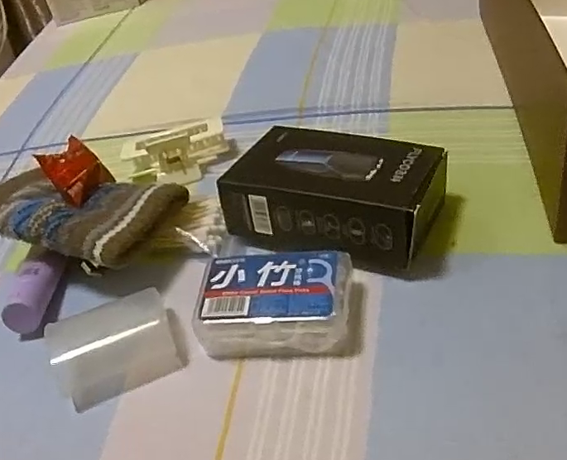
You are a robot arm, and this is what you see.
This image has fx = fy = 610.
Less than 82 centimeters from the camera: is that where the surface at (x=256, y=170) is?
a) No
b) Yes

b

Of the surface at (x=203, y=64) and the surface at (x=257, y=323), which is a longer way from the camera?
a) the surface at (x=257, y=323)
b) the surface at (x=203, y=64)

b

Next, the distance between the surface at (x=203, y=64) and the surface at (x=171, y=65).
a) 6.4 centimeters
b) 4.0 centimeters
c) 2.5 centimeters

b

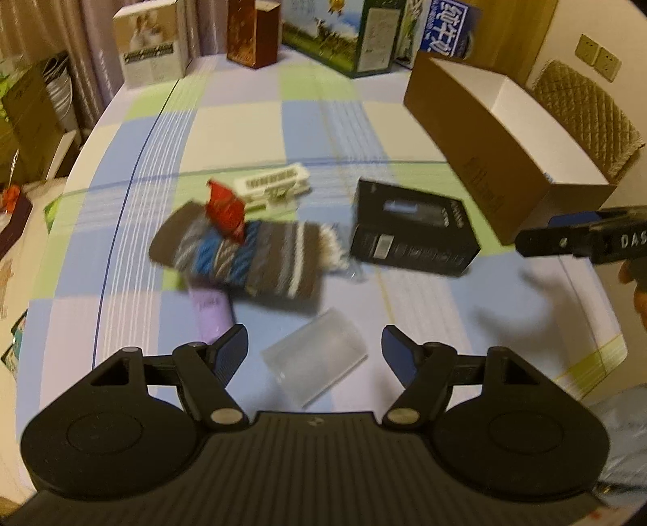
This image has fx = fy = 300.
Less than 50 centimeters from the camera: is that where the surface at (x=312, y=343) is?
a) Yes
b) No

a

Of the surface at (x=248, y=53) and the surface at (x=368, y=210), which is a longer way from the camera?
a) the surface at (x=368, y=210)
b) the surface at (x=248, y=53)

b

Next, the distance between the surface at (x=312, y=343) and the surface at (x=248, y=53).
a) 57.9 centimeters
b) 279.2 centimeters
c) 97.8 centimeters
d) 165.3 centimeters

a

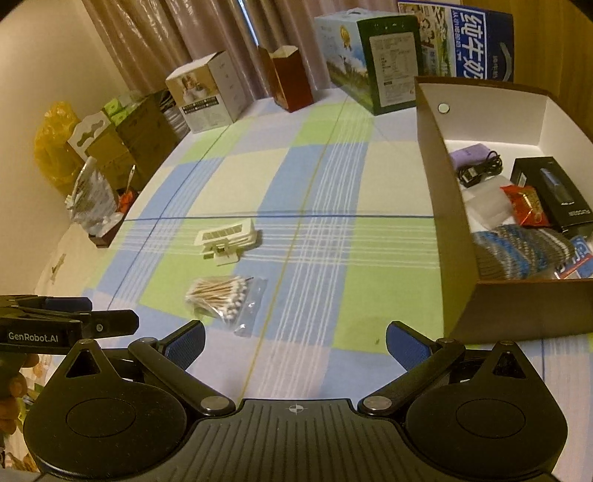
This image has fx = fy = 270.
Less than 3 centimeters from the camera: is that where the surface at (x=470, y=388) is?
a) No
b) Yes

a

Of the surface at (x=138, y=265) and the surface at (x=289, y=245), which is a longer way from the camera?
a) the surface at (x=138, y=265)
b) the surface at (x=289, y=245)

a

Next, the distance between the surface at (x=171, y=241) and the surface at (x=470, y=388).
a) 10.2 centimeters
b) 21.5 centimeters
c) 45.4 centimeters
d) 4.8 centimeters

c

